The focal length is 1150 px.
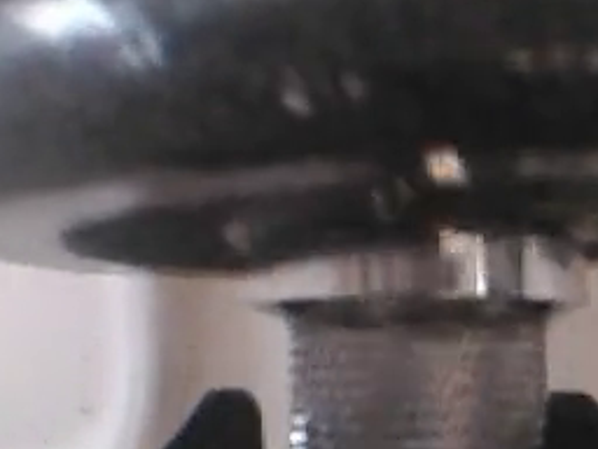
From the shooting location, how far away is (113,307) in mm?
199

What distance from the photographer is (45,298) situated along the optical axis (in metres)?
0.207

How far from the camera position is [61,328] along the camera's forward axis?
204 mm

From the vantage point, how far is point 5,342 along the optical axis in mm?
211
